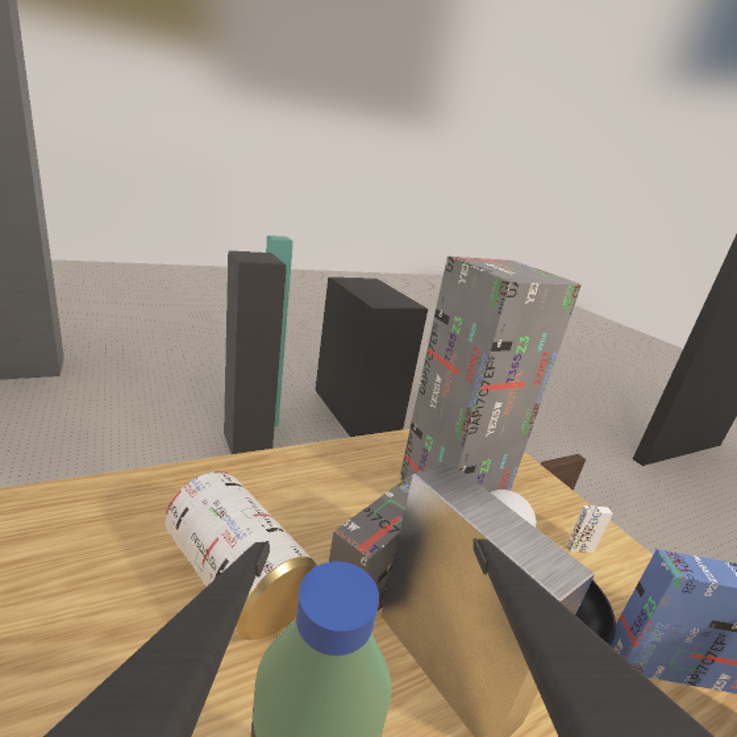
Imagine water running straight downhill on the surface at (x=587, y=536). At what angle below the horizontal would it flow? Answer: 90°
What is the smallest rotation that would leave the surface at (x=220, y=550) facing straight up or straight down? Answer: 45°
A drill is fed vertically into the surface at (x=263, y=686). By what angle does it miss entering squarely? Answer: 65°
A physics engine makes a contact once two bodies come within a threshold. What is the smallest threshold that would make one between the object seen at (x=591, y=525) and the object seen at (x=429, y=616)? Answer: 17.5cm
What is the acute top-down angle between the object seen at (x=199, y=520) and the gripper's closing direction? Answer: 46°
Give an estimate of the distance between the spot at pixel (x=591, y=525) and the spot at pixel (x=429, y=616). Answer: 21.7cm
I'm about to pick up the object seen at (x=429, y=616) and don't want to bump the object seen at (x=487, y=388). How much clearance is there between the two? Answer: 8.7cm
